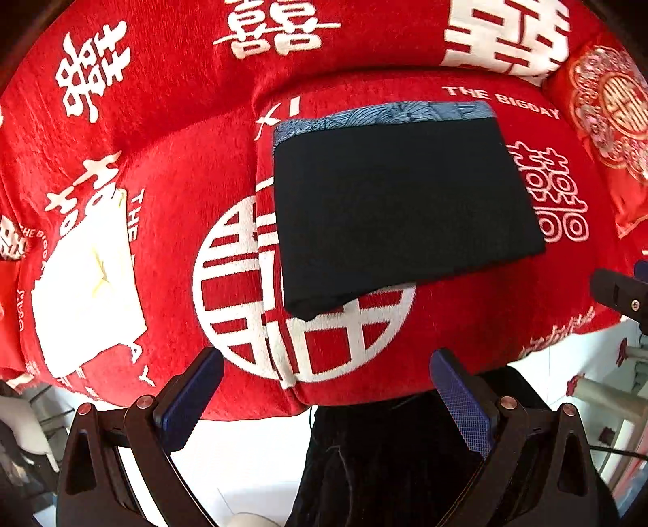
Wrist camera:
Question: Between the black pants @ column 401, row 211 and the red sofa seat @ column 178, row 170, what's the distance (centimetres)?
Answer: Around 35.8 cm, point to point.

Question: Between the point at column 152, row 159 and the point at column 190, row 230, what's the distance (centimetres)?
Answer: Around 21.2 cm, point to point.

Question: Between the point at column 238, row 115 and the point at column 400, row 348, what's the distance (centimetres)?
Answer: Around 44.2 cm, point to point.

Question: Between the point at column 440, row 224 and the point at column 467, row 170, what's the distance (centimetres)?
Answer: Around 6.9 cm, point to point.

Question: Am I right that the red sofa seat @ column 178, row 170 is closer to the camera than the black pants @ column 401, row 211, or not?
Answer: no

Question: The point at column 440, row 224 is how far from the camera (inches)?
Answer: The camera is 8.9 in from the point at column 440, row 224.

